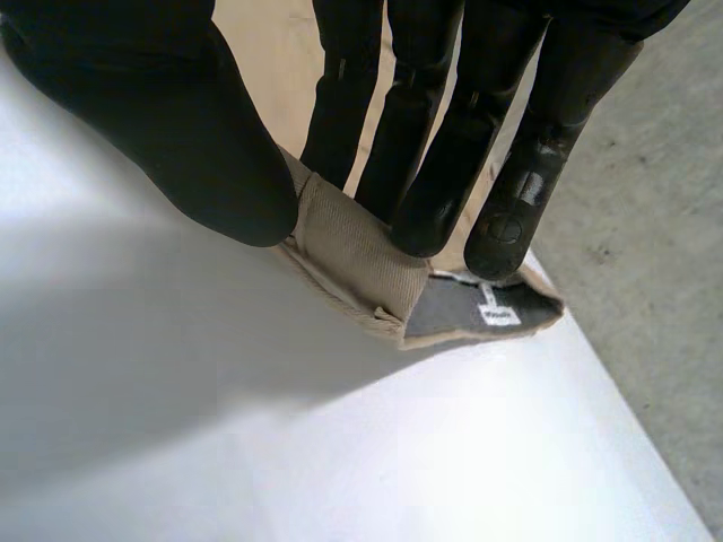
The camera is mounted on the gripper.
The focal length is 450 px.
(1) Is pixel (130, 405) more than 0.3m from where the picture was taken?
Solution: no
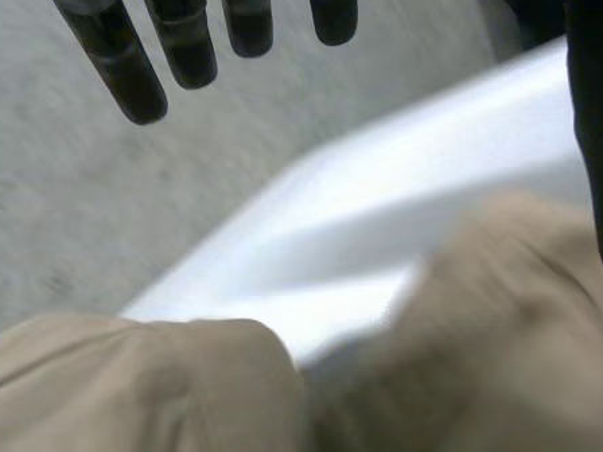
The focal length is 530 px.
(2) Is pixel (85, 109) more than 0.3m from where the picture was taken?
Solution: yes
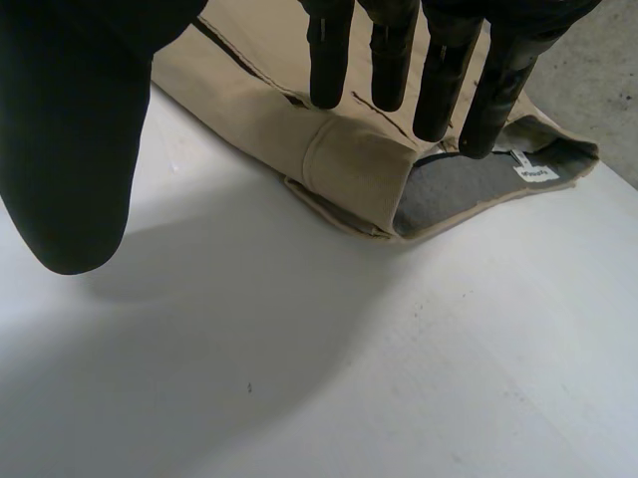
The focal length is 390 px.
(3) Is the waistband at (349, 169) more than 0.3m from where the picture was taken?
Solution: no
